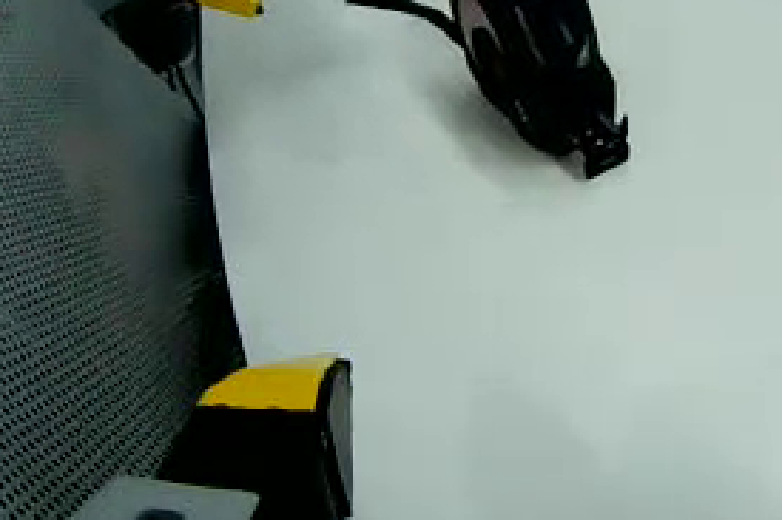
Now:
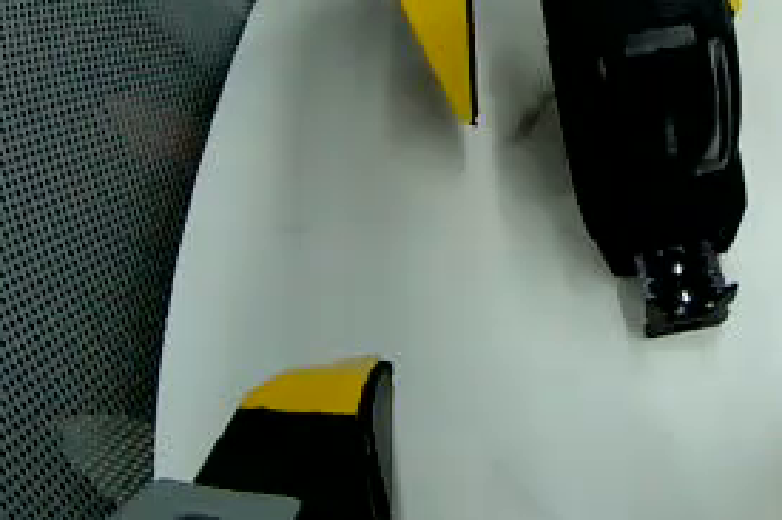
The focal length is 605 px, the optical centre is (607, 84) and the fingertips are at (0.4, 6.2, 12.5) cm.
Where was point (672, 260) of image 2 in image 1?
[581, 121]
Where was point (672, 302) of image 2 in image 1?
[591, 147]
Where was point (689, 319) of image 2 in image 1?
[606, 158]
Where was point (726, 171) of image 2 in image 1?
[596, 66]
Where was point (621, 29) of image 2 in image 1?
out of view
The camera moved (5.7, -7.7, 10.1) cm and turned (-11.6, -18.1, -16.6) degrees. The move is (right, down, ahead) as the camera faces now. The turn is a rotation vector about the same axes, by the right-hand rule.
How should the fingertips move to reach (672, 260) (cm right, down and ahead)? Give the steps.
Match in image 1: (581, 121)
Lens distortion: small
Without the rotation = (581, 121) rotated by (11.6, 18.1, 16.6) degrees = (783, 17)
Parallax in y = 17 − 260 = -243 px
Pixels from centre = 17 − 84 = -67 px
Depth = (focal length × move down − pixels from centre × move ahead) / parallax = (605 × (-7.7) − (-67) × 10.1) / (-243) = (-4658.5 − (-676.7)) / (-243) = -3981.8 / (-243) = 16.4 cm
Right of the camera ≈ 1.8 cm
Down from the camera ≈ 5.0 cm
Offset = (right, down, depth) − fingertips = (1.8, 5.0, 16.4) − (0.4, 6.2, 12.5) = (1.4, -1.2, 3.9) cm
If I closed now, would that point be between the fingertips? no
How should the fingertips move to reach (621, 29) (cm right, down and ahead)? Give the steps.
Match in image 1: out of view, so can't triangulate
Depth by eye ≈ 13.6 cm
Right of the camera = (x − centre x) × depth / focal length = (621 − 607) × 13.6 / 605 = 0.3 cm
Down from the camera = (y − centre y) × depth / focal length = (29 − 84) × 13.6 / 605 = -1.2 cm
Offset = (right, down, depth) − fingertips = (0.3, -1.2, 13.6) − (0.4, 6.2, 12.5) = (-0.1, -7.4, 1.1) cm
If I closed now, would that point be between the fingertips? no
